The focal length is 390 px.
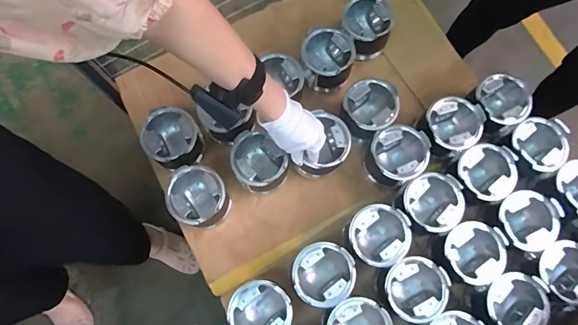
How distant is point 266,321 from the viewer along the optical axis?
624 millimetres

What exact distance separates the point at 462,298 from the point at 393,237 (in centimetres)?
17.6

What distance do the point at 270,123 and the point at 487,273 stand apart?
16.72 inches

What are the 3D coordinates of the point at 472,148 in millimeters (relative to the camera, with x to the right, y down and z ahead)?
(316, -24, 672)

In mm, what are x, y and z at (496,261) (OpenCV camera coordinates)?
(334, 159, 628)

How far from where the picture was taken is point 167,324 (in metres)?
1.20

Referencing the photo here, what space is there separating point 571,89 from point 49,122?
5.181 ft

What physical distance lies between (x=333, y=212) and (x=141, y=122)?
432 mm

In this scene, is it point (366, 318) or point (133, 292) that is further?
point (133, 292)

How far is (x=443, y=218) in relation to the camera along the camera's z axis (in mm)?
646

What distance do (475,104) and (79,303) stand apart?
122.4 centimetres

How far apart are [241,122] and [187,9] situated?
1.028 feet

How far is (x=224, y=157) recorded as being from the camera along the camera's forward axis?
0.77 meters

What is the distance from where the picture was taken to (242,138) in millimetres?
656

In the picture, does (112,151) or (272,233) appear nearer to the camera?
(272,233)

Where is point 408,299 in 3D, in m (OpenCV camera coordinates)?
(0.201, 0.231, 0.656)

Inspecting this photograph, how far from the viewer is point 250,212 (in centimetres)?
73.8

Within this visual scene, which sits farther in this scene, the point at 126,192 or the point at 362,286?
the point at 126,192

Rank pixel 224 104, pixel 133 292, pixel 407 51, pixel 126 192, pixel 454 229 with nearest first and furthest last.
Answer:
pixel 224 104
pixel 454 229
pixel 407 51
pixel 133 292
pixel 126 192

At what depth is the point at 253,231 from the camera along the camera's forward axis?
2.392ft

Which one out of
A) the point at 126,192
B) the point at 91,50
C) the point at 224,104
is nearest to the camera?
the point at 91,50

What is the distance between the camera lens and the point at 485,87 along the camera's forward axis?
0.71 m

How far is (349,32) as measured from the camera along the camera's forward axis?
736mm
